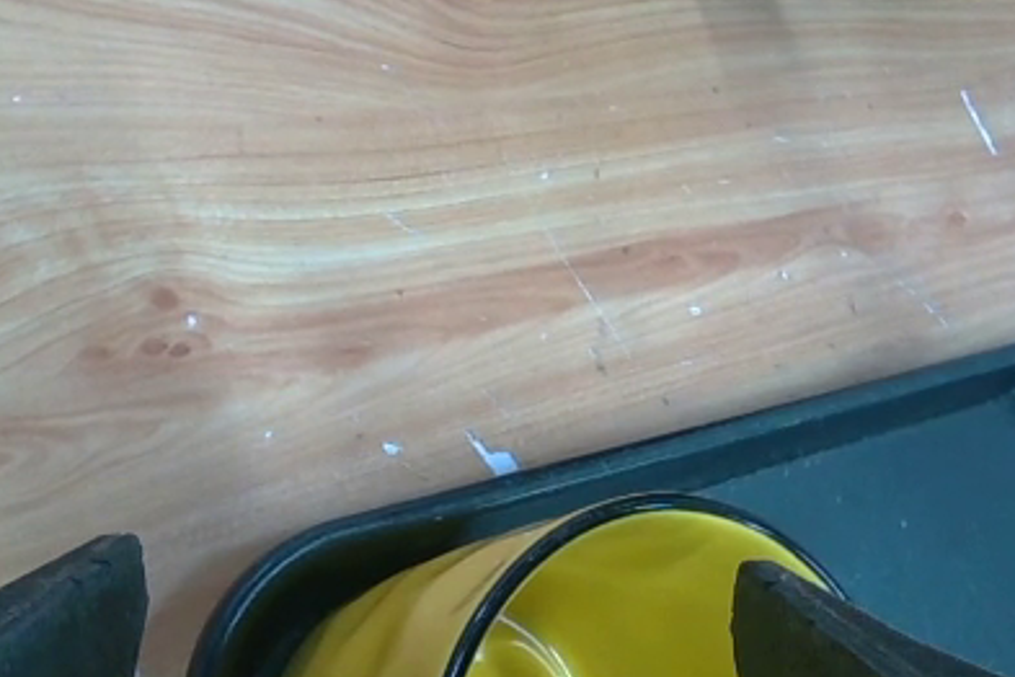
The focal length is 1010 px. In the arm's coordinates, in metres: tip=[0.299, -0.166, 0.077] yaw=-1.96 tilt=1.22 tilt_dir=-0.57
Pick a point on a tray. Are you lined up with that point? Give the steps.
Tray: at (1005, 502)
Spot straight below the gripper: (426, 574)
Gap right in the image ≈ 0.235 m
Gap up in the image ≈ 0.056 m
Image right, in the arm's axes = (cos(yaw), sin(yaw)) = (cos(-1.96), sin(-1.96)) = (-0.379, -0.925)
Image up, in the arm's axes = (-sin(yaw), cos(yaw)) = (0.925, -0.379)
Move = gap right × image right + gap up × image up = 0.235 × (-0.379, -0.925) + 0.056 × (0.925, -0.379) = (-0.037, -0.239) m
Goal = tip + move = (0.299, -0.166) + (-0.037, -0.239) = (0.262, -0.405) m
Length of the move = √((-0.037)² + (-0.239)²) = 0.242 m
Lined up (within 0.02 m)? 0.242 ≥ 0.02, so no
